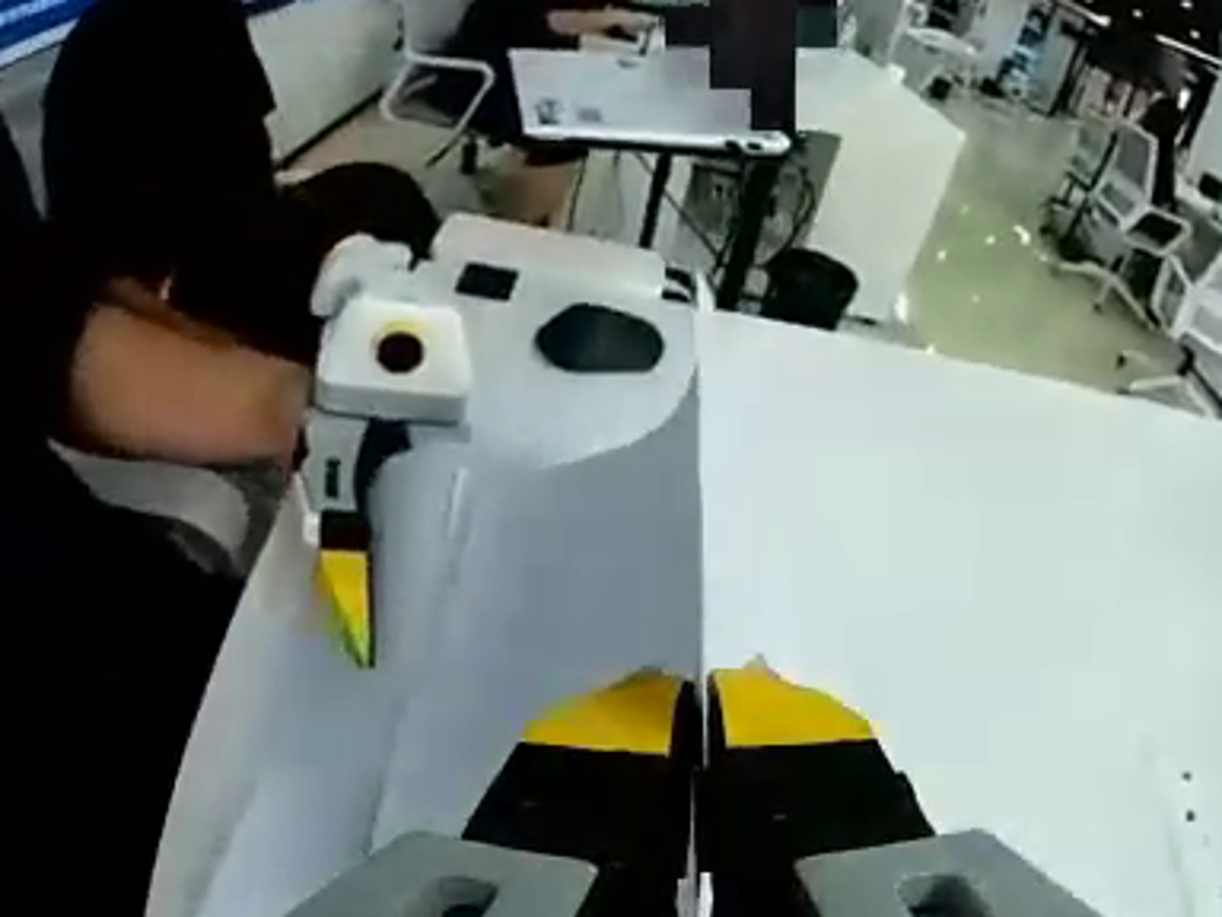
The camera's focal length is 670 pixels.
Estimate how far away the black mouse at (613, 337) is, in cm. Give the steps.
True size ≈ 10.1 cm
Opposite edges: (536, 337), (660, 337)
Apparent size = 660 - 536 = 124 px
Distance = focal length * true size / apparent size = 670 * 10.1 / 124 = 54.6 cm
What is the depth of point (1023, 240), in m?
3.80
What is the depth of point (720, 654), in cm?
35.0
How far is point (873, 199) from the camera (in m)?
2.00
